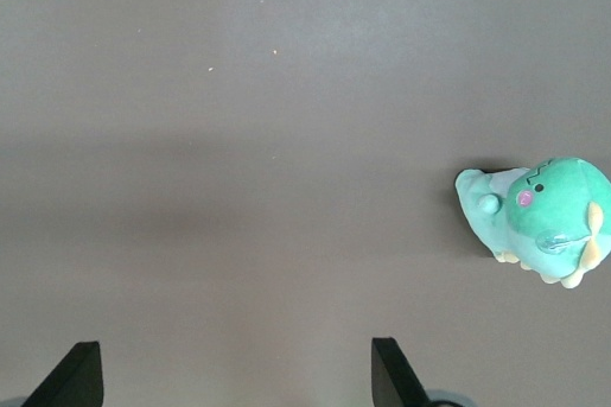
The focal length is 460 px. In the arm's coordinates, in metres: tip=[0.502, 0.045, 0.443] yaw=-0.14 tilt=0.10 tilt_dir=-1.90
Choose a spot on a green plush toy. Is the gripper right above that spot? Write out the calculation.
Green plush toy: at (551, 217)
Spot straight below the gripper: (262, 153)
Error right in the image ≈ 0.285 m
Error up in the image ≈ -0.040 m
Image right, in the arm's axes = (cos(yaw), sin(yaw)) = (cos(-0.14), sin(-0.14)) = (0.990, -0.140)
Image up, in the arm's axes = (-sin(yaw), cos(yaw)) = (0.140, 0.990)
Move = error right × image right + error up × image up = 0.285 × (0.990, -0.140) + (-0.040) × (0.140, 0.990) = (0.277, -0.080) m
Goal = tip + move = (0.502, 0.045) + (0.277, -0.080) = (0.779, -0.035) m
Length of the move = √(0.277² + (-0.080)²) = 0.288 m
Lined up (within 0.02 m)? 0.288 ≥ 0.02, so no
